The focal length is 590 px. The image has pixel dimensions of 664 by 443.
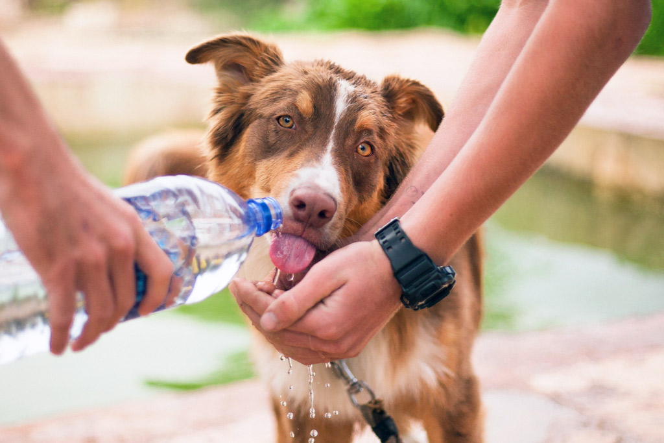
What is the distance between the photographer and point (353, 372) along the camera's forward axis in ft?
7.74

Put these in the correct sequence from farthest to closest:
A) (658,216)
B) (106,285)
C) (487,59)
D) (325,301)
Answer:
(658,216), (487,59), (325,301), (106,285)

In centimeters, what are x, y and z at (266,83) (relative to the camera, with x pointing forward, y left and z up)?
(257, 28, 60)

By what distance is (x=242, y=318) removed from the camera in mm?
5141

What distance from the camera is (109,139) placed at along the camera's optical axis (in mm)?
10867

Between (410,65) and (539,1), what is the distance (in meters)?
10.1

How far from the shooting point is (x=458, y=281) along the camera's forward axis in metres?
2.48

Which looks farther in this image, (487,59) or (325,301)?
(487,59)

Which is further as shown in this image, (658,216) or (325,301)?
(658,216)

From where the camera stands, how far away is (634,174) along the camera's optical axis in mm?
6637

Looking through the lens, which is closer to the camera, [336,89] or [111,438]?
[336,89]

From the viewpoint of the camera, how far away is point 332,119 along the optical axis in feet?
7.50

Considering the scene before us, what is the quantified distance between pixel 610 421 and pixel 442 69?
9.20 m

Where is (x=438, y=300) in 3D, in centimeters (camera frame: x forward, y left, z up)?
(166, -30, -22)

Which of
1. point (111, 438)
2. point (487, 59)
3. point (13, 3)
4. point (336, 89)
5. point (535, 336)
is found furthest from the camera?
point (13, 3)

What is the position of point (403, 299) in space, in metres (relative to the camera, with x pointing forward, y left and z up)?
(1.63, -0.20, -0.21)

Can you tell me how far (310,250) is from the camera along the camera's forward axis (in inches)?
76.6

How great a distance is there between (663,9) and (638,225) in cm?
923

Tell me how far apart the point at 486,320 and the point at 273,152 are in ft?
11.4

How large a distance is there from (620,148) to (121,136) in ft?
27.5

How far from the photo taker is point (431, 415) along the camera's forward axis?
2.41 metres

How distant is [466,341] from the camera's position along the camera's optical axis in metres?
2.48

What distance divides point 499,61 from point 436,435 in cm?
152
